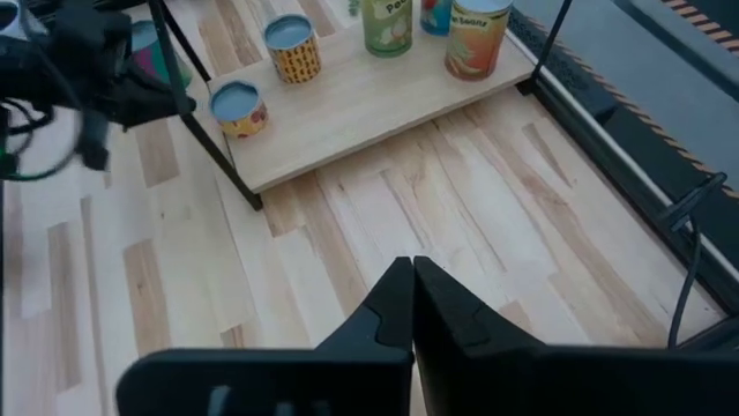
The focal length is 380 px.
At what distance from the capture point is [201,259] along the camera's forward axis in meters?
0.45

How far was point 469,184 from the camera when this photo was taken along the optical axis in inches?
18.50

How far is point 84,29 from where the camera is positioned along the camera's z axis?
1.129 feet

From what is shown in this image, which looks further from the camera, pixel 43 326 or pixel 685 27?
pixel 685 27

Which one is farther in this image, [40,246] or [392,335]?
[40,246]

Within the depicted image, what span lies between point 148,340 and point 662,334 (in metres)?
0.55

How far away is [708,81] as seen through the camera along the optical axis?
5.233 feet

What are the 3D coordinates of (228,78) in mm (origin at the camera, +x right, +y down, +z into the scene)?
(-202, -183, 516)

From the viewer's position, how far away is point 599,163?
1.530 feet

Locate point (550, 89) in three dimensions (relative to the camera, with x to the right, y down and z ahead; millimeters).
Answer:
(242, -167, 513)

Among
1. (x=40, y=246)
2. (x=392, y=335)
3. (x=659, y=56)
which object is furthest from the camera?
(x=659, y=56)

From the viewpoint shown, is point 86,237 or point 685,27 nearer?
point 86,237

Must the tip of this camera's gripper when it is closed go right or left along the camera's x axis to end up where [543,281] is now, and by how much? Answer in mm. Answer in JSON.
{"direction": "right", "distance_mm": 175}

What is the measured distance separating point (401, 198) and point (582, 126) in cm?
25.7

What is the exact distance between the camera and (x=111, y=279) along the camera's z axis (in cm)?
44.5

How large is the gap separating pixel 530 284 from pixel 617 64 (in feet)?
5.69

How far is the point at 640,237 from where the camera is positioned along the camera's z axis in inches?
16.77

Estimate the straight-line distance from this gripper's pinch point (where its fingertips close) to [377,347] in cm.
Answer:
5.1

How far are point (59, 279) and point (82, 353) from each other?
103 millimetres

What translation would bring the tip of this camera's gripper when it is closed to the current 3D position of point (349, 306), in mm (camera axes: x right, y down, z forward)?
(-38, 87, 304)

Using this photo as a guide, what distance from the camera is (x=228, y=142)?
468 millimetres

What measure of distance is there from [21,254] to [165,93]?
0.29 meters

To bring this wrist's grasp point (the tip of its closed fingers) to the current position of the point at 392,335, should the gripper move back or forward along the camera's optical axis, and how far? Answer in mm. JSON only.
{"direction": "back", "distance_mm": 46}

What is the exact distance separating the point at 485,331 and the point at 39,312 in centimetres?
55.9

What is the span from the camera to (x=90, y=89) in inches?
14.39

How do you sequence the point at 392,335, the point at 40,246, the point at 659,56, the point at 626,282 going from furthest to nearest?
the point at 659,56 → the point at 40,246 → the point at 626,282 → the point at 392,335

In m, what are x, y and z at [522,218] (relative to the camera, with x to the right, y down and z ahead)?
(0.176, 0.010, 0.445)
